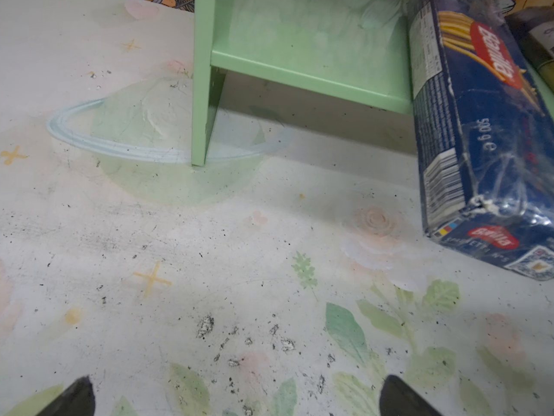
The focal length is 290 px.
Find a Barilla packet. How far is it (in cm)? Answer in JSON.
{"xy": [506, 204], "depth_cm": 13.4}
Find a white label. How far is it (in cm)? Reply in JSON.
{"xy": [426, 62], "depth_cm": 21.3}
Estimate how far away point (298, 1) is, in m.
0.266
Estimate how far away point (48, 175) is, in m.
0.280
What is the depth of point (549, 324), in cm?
28.0
